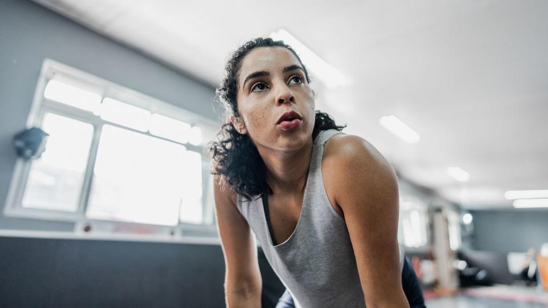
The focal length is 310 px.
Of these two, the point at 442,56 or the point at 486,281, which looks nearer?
the point at 442,56

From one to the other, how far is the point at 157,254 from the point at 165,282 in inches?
7.6

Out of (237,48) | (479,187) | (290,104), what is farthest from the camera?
(479,187)

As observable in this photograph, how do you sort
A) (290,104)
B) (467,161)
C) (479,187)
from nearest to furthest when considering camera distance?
(290,104) → (467,161) → (479,187)

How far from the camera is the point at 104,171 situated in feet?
10.8

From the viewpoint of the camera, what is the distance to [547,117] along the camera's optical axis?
4855mm

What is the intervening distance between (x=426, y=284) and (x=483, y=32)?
704cm

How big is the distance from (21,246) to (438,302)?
6452 mm

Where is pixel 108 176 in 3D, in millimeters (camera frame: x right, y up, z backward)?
(-1774, -241, -3338)

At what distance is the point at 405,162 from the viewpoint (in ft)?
25.2

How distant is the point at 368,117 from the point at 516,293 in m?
6.81

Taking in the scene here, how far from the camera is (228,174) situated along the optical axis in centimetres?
110

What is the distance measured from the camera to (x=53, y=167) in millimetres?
2973

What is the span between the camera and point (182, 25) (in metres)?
3.13

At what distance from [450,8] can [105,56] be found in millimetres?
3411

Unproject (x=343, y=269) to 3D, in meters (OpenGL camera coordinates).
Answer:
(0.20, -0.33, -0.89)

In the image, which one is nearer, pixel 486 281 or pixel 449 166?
pixel 449 166

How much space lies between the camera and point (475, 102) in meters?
4.42

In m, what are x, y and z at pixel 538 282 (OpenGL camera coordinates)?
(8.46, -4.12, -9.98)

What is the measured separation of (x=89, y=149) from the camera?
10.4ft

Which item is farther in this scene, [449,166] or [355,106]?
[449,166]

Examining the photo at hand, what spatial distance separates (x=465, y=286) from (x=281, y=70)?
37.1 feet

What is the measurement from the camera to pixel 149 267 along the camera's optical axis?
2.10 metres
